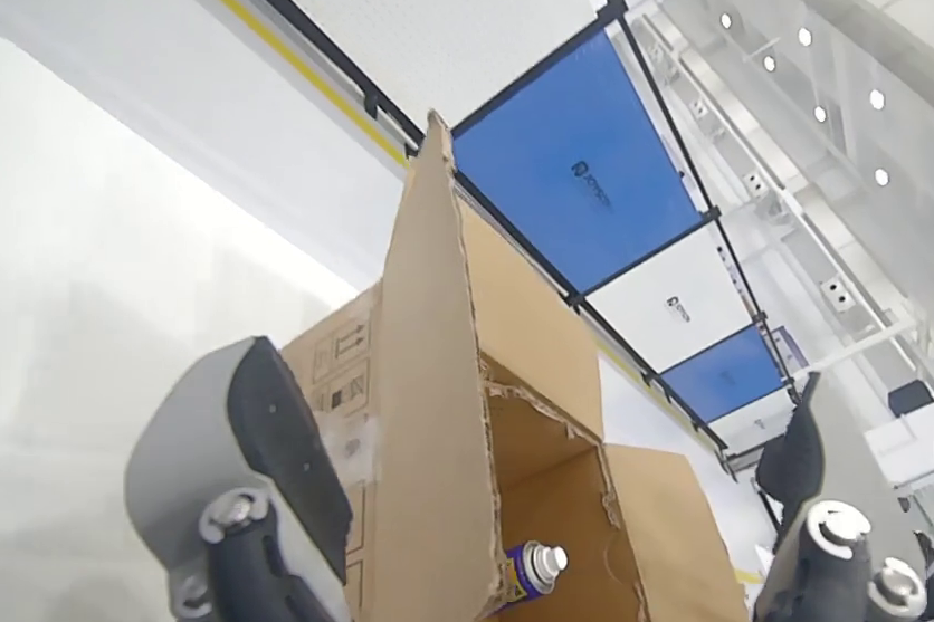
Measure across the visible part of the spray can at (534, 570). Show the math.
Physical size ≈ 4.6 cm
Endpoints: (534, 541), (534, 599)
Size in pixels = 599 − 541 = 58 px
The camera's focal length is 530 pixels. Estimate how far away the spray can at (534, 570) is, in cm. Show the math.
Depth = focal length × physical size / size in pixels = 530 × 4.6 / 58 = 42.0 cm
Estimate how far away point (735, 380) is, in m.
4.88
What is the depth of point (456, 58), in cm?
220.1
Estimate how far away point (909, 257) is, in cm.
864.2
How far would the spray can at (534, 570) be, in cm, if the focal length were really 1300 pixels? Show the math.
Depth = focal length × physical size / size in pixels = 1300 × 4.6 / 58 = 103.1 cm
